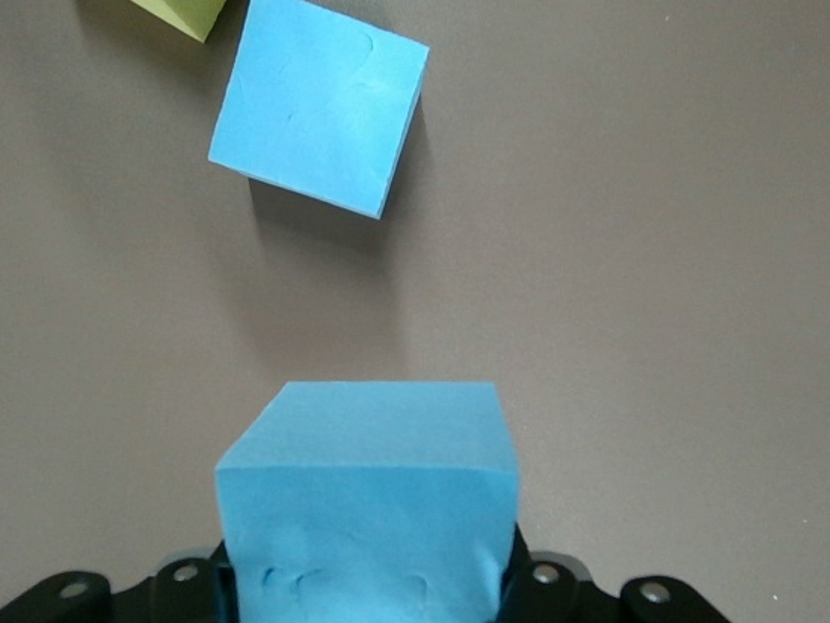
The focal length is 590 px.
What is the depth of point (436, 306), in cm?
26.8
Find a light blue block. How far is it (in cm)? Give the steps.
Position in the image: (325, 86)
Endpoints: (233, 74), (406, 130)
Apparent size = √((406 - 233)² + (130 - 74)²) = 182 px
Actual size ≈ 6.0 cm
Depth = focal length · actual size / apparent size = 590 · 6.0 / 182 = 19.5 cm
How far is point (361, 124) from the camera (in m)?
0.198
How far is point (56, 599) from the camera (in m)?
0.104
